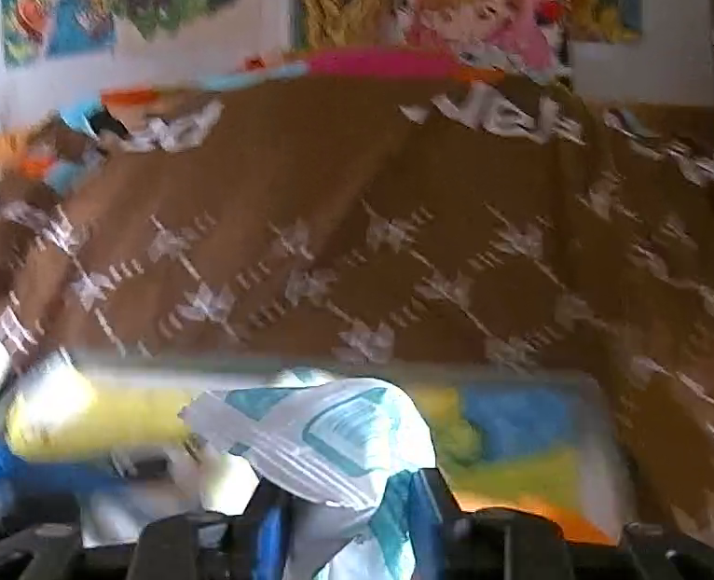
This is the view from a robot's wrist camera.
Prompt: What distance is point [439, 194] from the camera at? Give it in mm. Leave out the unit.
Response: 558

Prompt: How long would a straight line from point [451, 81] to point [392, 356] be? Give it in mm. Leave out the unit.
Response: 327

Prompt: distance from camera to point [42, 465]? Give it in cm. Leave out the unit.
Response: 38.6

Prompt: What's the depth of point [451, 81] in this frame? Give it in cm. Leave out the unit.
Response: 66.1

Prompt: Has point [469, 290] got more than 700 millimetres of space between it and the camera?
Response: No

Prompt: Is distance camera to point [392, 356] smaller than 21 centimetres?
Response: No

